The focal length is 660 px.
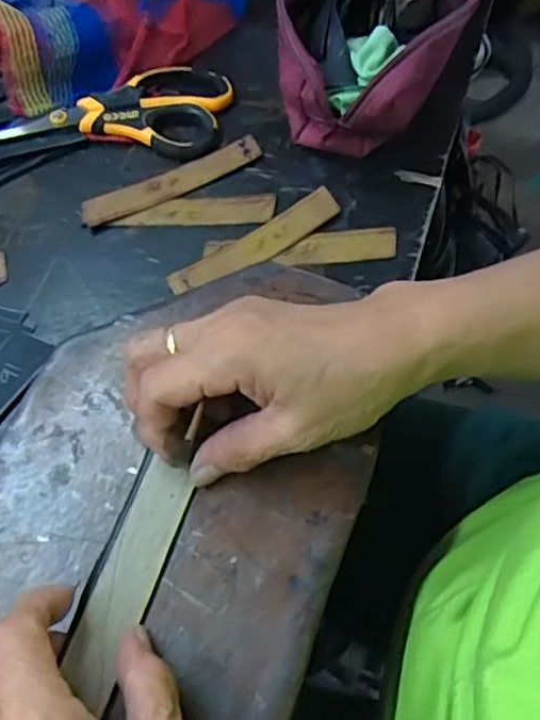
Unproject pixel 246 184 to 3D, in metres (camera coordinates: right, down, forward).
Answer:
(-0.016, -0.116, 0.434)

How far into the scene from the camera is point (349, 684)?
1.542 ft

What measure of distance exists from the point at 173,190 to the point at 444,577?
11.17 inches

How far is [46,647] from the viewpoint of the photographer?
234 millimetres

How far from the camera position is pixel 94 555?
0.993ft

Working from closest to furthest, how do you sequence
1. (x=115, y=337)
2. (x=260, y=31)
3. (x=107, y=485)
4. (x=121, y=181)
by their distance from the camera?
(x=107, y=485) → (x=115, y=337) → (x=121, y=181) → (x=260, y=31)

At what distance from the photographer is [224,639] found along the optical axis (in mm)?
287

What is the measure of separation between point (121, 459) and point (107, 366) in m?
0.053

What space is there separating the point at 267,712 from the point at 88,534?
0.107m

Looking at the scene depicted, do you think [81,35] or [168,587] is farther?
[81,35]

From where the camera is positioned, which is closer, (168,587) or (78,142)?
(168,587)

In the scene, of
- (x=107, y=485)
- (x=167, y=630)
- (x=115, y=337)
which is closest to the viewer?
(x=167, y=630)

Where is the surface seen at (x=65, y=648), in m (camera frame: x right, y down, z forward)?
(-0.084, 0.118, 0.275)

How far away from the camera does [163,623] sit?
0.953 ft

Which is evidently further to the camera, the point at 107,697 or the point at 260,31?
the point at 260,31

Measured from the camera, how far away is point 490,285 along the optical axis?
1.008ft

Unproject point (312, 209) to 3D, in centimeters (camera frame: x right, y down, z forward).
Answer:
(2.7, -9.6, 41.9)

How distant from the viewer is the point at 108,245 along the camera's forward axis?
412 mm

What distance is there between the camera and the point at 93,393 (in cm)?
34.2

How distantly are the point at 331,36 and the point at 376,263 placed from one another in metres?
0.171

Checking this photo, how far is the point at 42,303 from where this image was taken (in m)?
0.391

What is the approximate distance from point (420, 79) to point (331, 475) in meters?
0.252

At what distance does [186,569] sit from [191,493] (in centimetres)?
3.4
